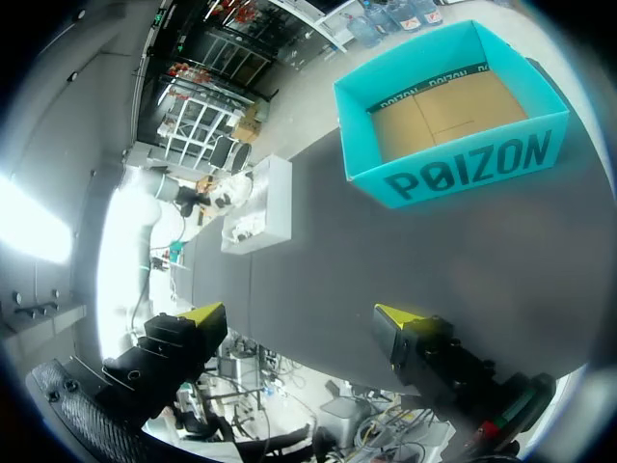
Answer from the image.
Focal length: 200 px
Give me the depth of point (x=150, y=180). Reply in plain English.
Estimated at 567 millimeters.

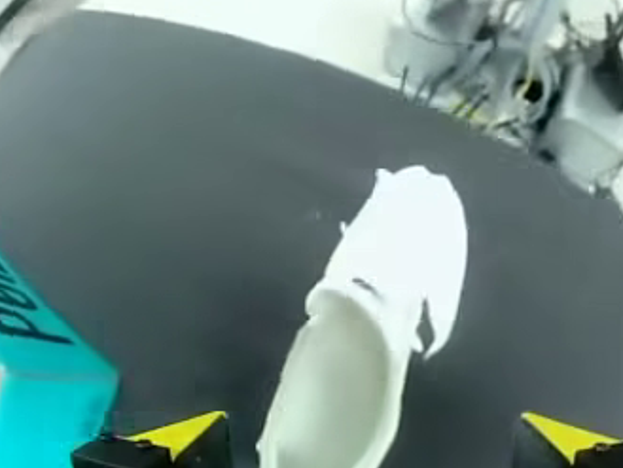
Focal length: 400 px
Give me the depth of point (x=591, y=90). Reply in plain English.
Estimated at 898 millimeters.

